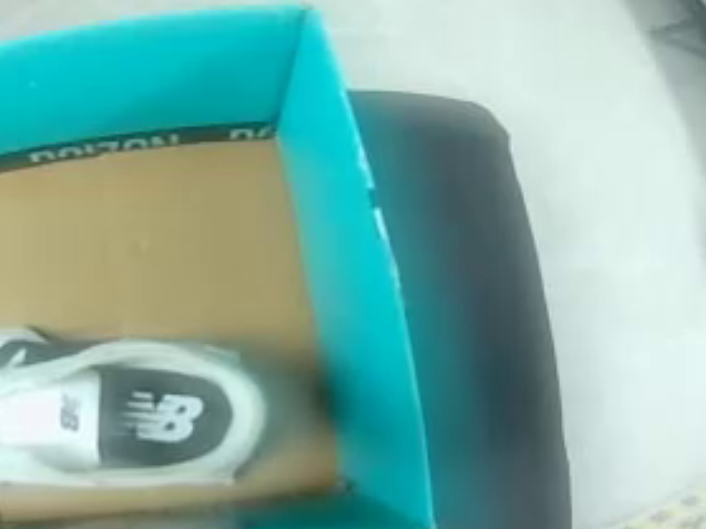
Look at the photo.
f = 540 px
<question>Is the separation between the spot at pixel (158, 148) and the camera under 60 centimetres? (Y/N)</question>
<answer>Y.</answer>
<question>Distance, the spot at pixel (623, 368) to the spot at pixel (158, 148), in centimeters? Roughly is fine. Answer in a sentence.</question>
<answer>A straight line from the spot at pixel (623, 368) to the spot at pixel (158, 148) would be 49 centimetres long.</answer>
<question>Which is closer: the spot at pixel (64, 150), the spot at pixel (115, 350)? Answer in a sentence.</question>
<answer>Of the spot at pixel (64, 150) and the spot at pixel (115, 350), the camera is closer to the spot at pixel (115, 350).</answer>
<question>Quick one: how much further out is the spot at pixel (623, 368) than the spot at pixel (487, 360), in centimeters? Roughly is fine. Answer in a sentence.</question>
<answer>From the viewpoint, the spot at pixel (623, 368) is farther than the spot at pixel (487, 360) by approximately 8 centimetres.</answer>
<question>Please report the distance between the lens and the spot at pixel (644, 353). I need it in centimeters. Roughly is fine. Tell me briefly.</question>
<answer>The spot at pixel (644, 353) sits 52 centimetres from the camera.</answer>
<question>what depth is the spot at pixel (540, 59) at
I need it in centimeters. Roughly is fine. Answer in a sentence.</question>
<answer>The spot at pixel (540, 59) has a depth from the camera of 56 centimetres.</answer>
